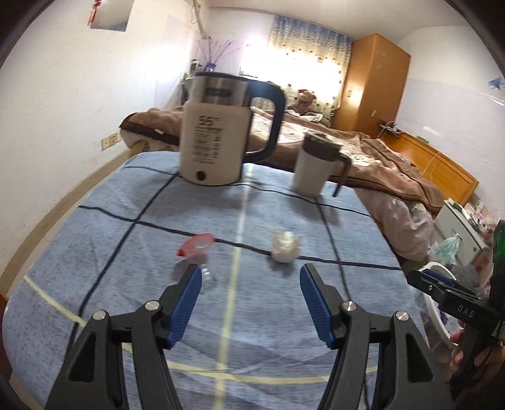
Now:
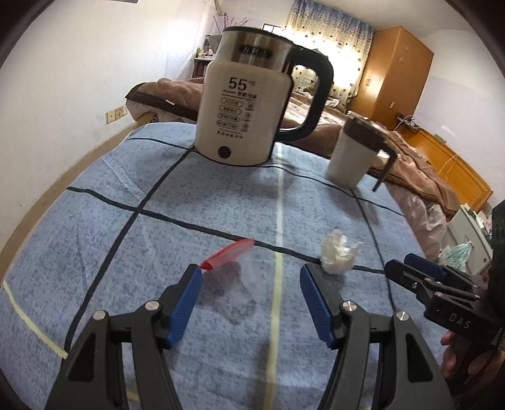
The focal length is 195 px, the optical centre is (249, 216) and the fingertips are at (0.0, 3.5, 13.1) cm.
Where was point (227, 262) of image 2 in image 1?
[198, 253]
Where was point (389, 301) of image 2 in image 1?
[342, 286]
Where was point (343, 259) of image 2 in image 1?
[288, 249]
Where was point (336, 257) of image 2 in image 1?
[281, 248]
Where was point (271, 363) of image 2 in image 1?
[227, 323]
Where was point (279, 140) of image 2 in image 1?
[248, 162]
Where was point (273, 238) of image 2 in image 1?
[234, 237]
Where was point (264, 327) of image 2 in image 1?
[222, 297]
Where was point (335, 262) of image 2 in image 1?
[281, 252]
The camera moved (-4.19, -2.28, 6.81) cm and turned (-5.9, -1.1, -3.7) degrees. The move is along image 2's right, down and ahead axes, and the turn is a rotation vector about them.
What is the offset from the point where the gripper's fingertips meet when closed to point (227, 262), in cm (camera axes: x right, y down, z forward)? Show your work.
Same point in image 1: (198, 253)
Lens distortion: small
Without the rotation = (198, 253) rotated by (5.9, 1.1, 3.7) degrees = (201, 229)
Disparity in y = 229 - 262 = -33 px
Pixels from centre = 229 - 216 = 13 px
Depth = (focal length * move down - pixels from centre * move ahead) / disparity = (195 * (-2.28) - 13 * 6.81) / (-33) = (-444.6 - 88.53) / (-33) = -533.13 / (-33) = 16.2 cm
Right of the camera = (x - centre x) * depth / focal length = (227 - 249) * 16.2 / 195 = -1.8 cm
Down from the camera = (y - centre y) * depth / focal length = (262 - 216) * 16.2 / 195 = 3.8 cm
Offset = (right, down, depth) - fingertips = (-1.8, 3.8, 16.2) - (0.0, 3.5, 13.1) = (-1.8, 0.3, 3.1) cm
If I closed now, would that point be between the fingertips? no
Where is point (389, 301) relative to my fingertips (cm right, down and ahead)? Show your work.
Same point in image 1: (342, 286)
Lens distortion: too large to triangulate
Depth ≈ 17.1 cm
Right of the camera ≈ 16.7 cm
Down from the camera ≈ 10.1 cm
Offset = (right, down, depth) - fingertips = (16.7, 10.1, 17.1) - (0.0, 3.5, 13.1) = (16.7, 6.6, 4.0) cm
If I closed now, would that point be between the fingertips? no
